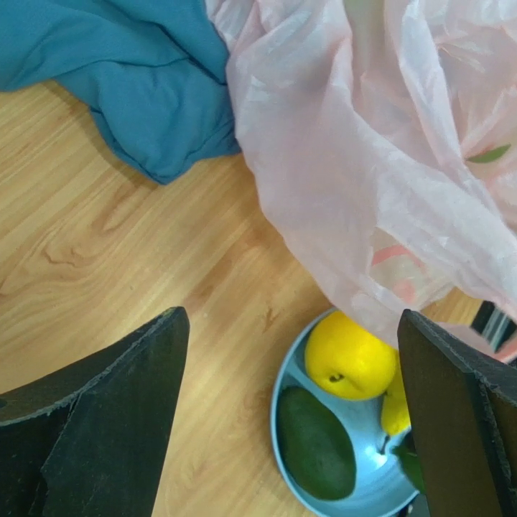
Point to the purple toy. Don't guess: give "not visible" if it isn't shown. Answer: not visible
What is the forward (approach-axis) distance from the jaw tips to the glossy yellow round citrus? No need to be exact. Don't guess: give "not visible" if it isn't shown. Answer: I'd say 106 mm.
